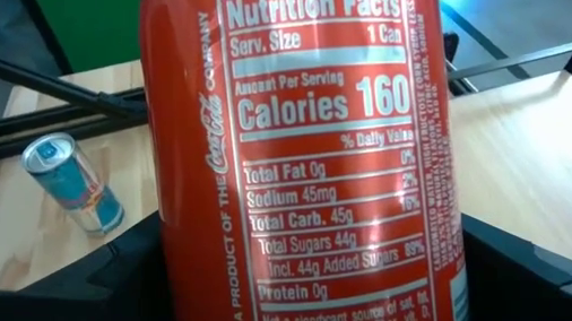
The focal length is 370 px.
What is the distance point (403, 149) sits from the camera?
65 mm

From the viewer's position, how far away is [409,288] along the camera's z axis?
6.4 cm

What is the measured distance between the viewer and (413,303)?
2.54 inches

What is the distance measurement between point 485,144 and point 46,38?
1.631 m

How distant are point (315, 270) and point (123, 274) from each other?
33 mm

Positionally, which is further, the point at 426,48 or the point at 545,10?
the point at 545,10

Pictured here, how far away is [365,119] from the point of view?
2.46 inches

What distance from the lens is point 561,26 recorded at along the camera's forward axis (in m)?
2.124

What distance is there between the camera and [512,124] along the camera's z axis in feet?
1.106

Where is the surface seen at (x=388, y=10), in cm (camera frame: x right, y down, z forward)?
(1.8, -2.7, 6.5)

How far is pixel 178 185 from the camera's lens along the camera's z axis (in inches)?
2.70

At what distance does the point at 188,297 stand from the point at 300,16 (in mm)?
55

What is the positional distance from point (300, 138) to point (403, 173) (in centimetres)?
1.9

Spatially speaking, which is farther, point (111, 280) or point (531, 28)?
point (531, 28)

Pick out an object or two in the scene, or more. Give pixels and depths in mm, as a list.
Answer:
- nutrition label (313, 158): 61 mm

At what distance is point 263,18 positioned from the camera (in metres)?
0.061

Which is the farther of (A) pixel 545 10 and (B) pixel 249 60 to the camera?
(A) pixel 545 10

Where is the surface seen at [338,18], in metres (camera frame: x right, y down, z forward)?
(0.009, -0.024, 0.062)
